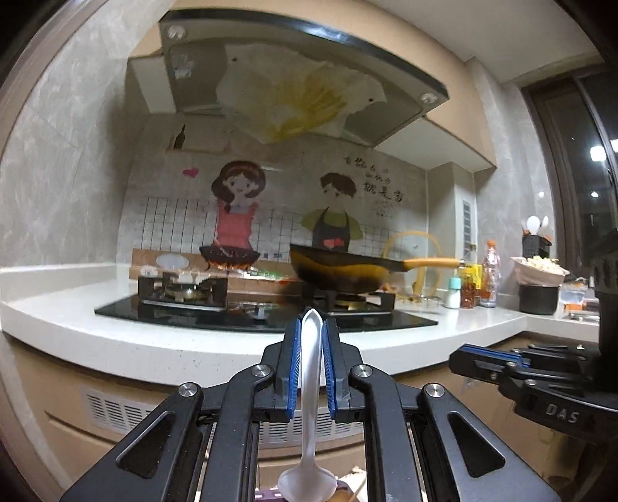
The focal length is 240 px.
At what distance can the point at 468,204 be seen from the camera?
985 mm

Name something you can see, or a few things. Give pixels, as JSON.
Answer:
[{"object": "clear plastic spoon", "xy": [310, 394]}]

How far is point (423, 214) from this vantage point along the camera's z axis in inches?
43.93

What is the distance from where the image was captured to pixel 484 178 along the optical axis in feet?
3.08

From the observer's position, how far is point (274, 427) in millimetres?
293

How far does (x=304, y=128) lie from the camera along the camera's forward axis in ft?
2.39

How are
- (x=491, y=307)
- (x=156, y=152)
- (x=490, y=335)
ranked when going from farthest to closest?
(x=491, y=307) > (x=156, y=152) > (x=490, y=335)

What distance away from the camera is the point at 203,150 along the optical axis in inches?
30.48

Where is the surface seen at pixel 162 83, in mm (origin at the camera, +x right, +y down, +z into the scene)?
(-508, -611, 526)

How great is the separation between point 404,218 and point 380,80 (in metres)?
0.68

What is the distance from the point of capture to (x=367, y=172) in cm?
100.5

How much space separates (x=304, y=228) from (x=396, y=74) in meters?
0.64

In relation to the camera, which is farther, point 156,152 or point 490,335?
point 156,152

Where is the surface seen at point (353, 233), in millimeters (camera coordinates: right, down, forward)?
(179, -113, 978)

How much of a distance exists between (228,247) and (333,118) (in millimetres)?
600

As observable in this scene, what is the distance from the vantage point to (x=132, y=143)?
24.60 inches

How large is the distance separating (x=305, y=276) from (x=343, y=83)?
1.936ft

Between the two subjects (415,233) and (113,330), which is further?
(415,233)
